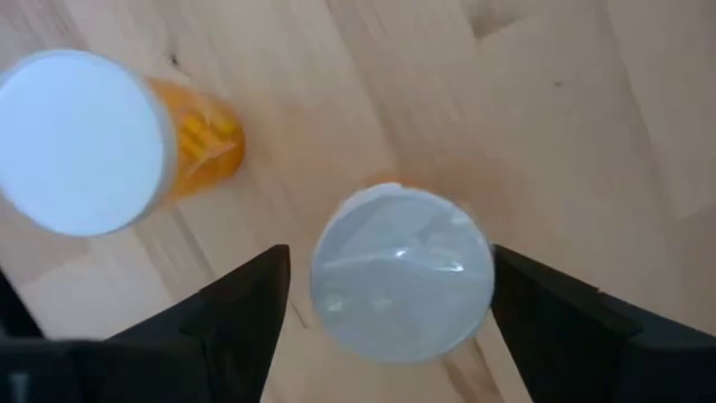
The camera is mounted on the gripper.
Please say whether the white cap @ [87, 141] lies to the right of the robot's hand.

Nope.

